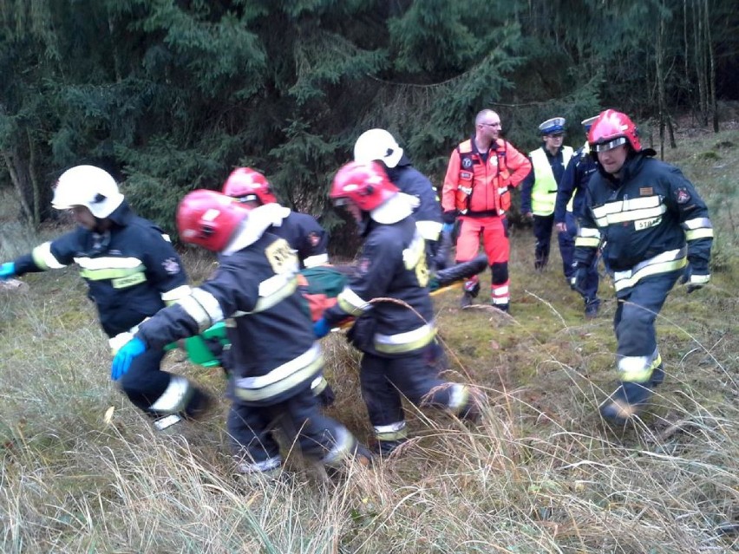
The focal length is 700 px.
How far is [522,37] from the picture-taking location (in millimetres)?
8461

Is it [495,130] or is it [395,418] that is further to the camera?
[495,130]

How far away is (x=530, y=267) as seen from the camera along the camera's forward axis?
28.0 feet

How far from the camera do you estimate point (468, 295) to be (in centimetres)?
734

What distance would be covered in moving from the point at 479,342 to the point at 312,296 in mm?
2321

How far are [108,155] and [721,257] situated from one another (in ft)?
26.3

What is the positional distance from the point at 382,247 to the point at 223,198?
2.87ft

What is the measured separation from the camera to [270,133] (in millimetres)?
9422

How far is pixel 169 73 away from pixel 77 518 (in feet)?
22.2

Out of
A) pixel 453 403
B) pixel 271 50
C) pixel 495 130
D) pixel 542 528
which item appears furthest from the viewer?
pixel 271 50

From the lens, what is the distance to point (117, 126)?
9266mm

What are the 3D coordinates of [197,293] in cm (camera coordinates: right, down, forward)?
(-75, 7, 304)

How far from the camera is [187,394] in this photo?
4.28 m

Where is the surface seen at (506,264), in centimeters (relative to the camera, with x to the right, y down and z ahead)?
(134, -12, 679)

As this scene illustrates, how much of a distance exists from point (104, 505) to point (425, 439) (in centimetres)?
180

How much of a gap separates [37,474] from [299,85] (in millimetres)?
5794

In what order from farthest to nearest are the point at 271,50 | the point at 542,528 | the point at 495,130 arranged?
the point at 271,50
the point at 495,130
the point at 542,528

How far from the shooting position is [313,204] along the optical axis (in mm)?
9391

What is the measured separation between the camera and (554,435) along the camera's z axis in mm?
3285

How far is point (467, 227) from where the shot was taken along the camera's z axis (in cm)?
681

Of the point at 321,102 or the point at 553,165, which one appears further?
the point at 321,102

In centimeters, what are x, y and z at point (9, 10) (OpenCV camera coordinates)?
(-399, -295, 773)

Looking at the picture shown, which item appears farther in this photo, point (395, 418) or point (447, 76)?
point (447, 76)
